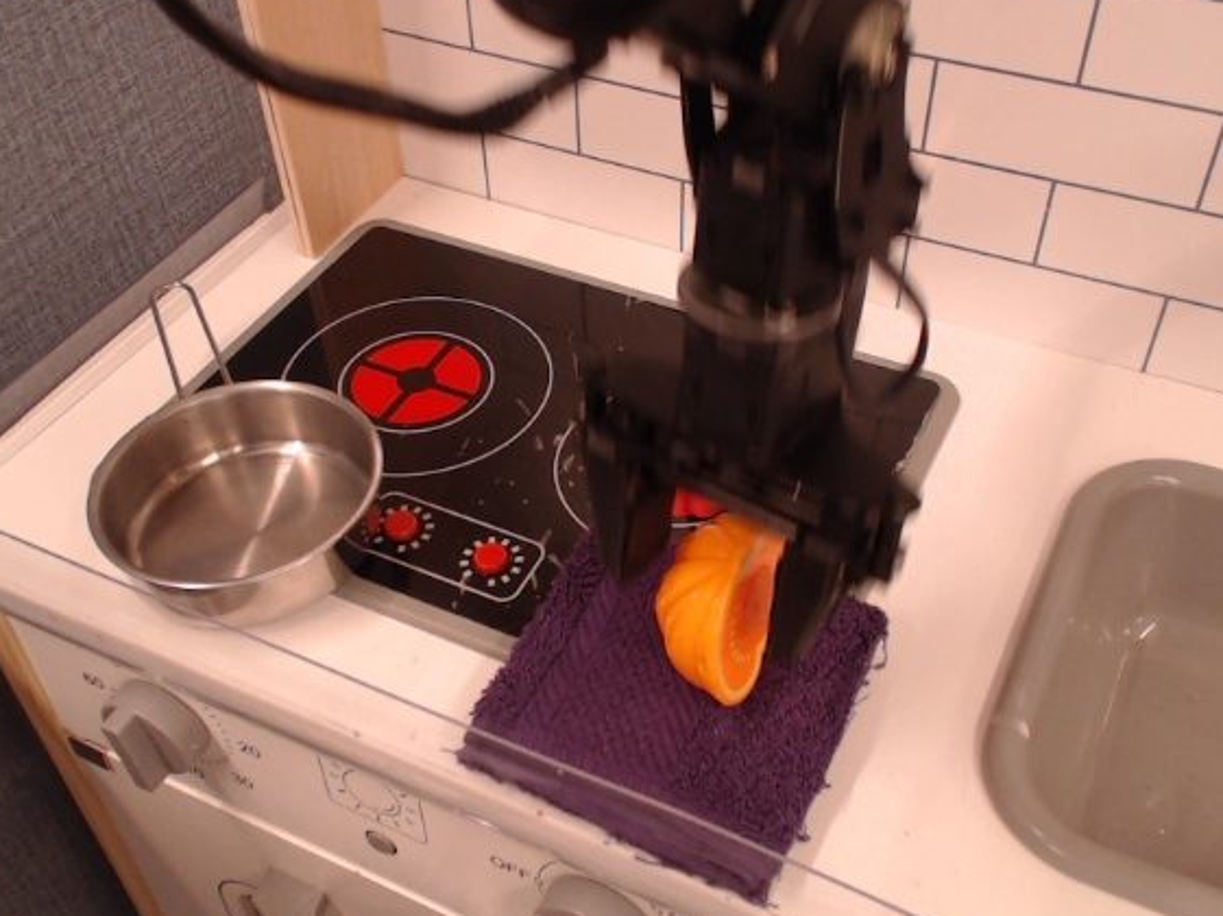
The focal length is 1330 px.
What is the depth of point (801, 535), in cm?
34.9
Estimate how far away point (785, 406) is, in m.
0.335
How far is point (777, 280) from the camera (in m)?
0.308
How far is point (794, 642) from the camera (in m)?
0.368
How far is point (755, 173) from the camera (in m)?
0.297
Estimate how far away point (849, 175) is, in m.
0.286
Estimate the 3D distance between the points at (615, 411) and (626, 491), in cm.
2.3
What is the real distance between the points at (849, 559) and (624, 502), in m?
0.067
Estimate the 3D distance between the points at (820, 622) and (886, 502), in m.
0.044
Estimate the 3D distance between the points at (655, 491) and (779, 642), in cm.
5.8
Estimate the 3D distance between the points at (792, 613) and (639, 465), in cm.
5.9
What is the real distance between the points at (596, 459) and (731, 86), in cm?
11.1
